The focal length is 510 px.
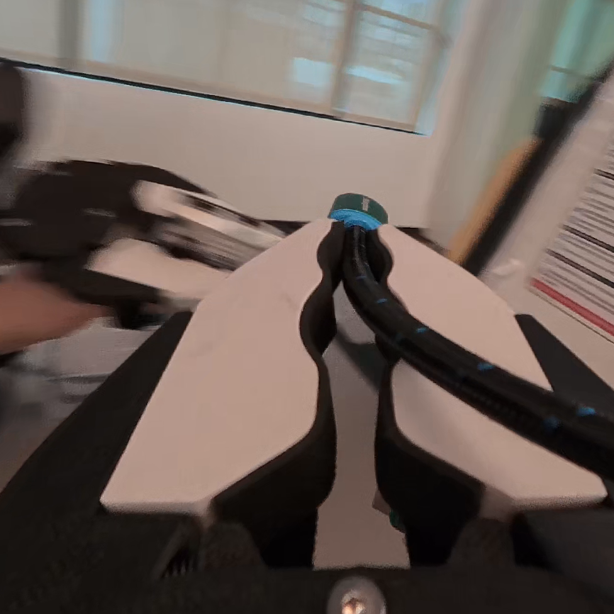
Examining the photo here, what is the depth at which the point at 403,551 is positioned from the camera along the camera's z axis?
0.438 metres

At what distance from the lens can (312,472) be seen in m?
0.074

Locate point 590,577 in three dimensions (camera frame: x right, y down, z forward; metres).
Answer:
(0.032, 0.030, 0.056)

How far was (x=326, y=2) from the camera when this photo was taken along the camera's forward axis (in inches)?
113.31

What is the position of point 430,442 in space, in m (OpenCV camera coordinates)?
(0.018, 0.019, 0.072)

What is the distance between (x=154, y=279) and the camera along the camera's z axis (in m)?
0.287

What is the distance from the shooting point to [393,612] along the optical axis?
2.08 inches

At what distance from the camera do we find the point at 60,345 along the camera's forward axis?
0.612 meters

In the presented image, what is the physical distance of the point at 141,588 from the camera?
0.058m

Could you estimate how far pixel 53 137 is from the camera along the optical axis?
2.658m

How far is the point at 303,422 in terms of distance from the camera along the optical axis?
0.077 meters
